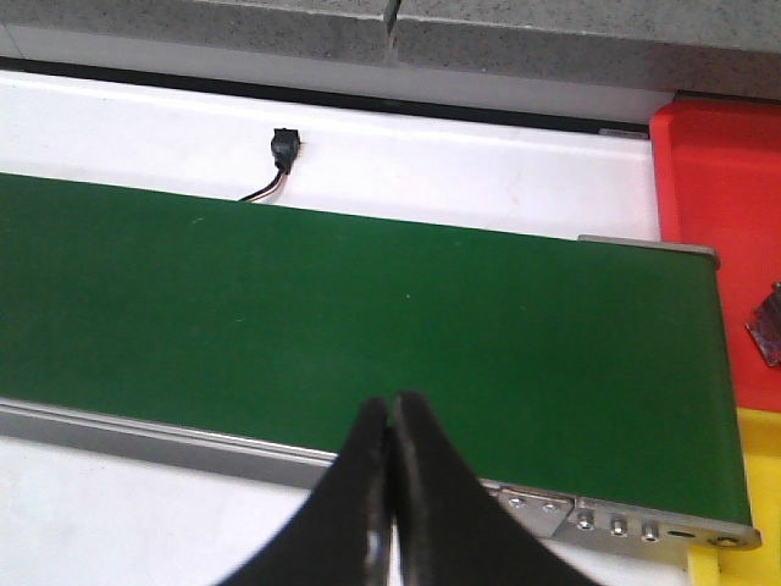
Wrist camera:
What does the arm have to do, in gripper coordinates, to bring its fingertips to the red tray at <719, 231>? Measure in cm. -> right by 23.5, then down by 5.1, then forward by 32.7
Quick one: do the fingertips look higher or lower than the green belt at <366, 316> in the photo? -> lower
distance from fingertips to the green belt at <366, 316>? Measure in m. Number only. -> 0.215
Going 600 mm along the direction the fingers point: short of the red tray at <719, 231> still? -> no
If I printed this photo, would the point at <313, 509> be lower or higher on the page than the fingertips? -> lower
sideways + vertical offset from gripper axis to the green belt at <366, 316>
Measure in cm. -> left by 1.6, then down by 6.5
